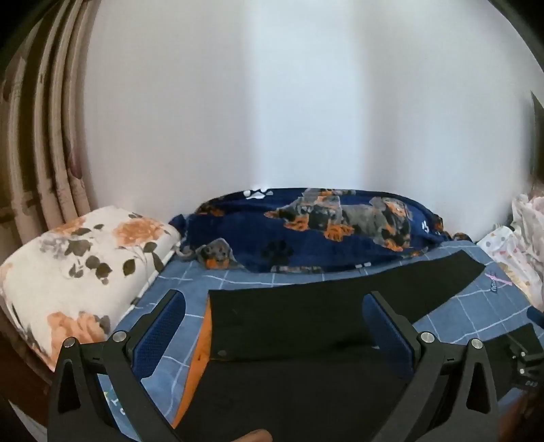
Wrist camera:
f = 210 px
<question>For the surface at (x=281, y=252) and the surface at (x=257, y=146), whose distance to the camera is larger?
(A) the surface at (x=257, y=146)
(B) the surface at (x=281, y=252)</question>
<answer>A</answer>
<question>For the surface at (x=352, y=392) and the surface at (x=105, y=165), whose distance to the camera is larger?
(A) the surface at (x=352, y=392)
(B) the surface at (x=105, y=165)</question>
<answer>B</answer>
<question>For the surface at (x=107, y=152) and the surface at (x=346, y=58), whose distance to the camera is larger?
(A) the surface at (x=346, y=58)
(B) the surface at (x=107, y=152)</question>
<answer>B</answer>
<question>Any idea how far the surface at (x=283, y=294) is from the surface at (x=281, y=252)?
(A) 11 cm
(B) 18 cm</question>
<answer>A</answer>
